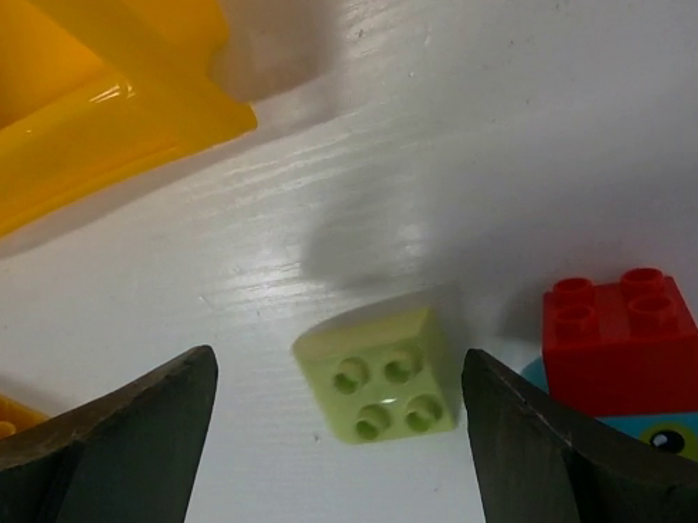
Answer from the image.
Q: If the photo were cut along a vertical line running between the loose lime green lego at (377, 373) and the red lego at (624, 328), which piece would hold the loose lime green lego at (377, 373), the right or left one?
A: left
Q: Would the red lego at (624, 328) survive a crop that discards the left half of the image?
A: yes
